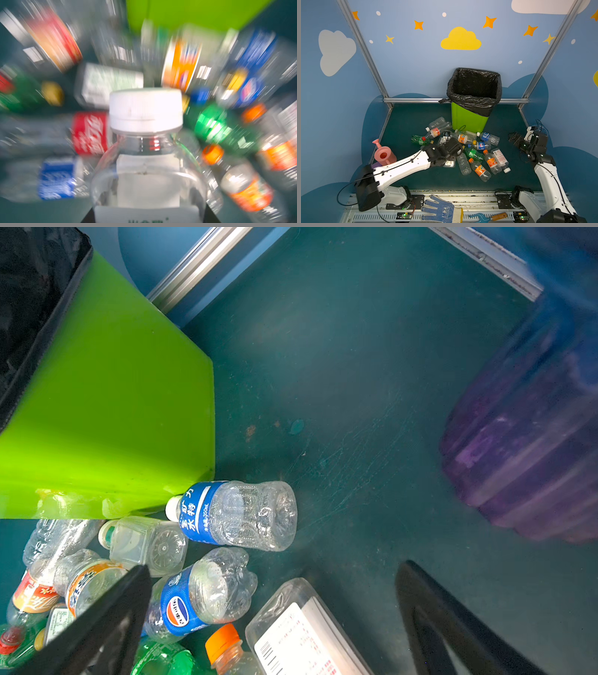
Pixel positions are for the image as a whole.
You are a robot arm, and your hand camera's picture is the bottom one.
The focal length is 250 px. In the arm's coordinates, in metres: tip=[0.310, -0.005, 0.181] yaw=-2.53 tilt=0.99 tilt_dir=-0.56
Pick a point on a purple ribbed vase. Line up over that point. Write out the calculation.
Purple ribbed vase: at (533, 443)
Where the gripper would land: (359, 559)
Error right in the picture: about 0.098 m
Error up in the picture: about 0.042 m
Picture right, in the arm's axes = (cos(yaw), sin(yaw)) = (cos(-2.53), sin(-2.53)) = (-0.819, -0.574)
Picture up, in the arm's axes = (-sin(yaw), cos(yaw)) = (0.574, -0.819)
Move = error right * picture right + error up * picture up = 0.098 * (-0.819, -0.574) + 0.042 * (0.574, -0.819) = (-0.056, -0.091) m
New position = tip + move = (0.310, -0.005) + (-0.056, -0.091) = (0.254, -0.096) m
Length of the move = sqrt((-0.056)^2 + (-0.091)^2) = 0.107 m
Lined up before moving (within 0.02 m)? 0.107 >= 0.02, so no
